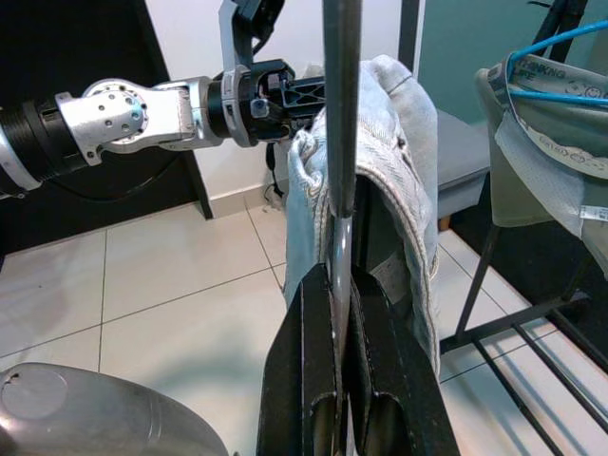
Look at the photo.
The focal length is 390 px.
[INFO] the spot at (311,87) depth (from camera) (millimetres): 286
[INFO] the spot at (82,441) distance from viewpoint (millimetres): 323
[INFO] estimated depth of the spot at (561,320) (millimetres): 918
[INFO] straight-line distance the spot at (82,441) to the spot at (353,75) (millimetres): 391
